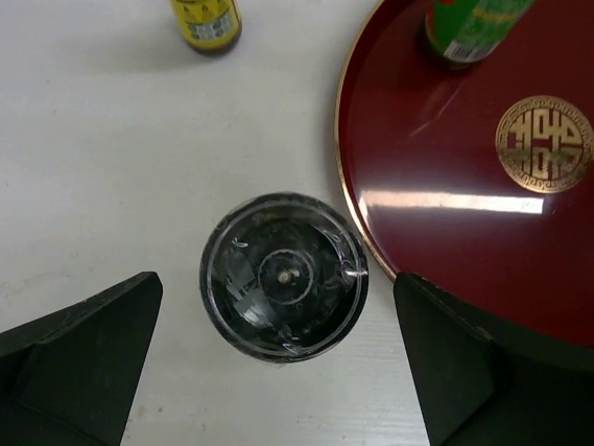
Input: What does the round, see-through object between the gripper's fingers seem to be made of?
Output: Clear glass or plastic.
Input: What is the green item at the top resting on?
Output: The dark red tray.
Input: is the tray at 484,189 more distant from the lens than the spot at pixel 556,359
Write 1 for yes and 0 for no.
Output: 1
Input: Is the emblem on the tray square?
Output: No, it's round.
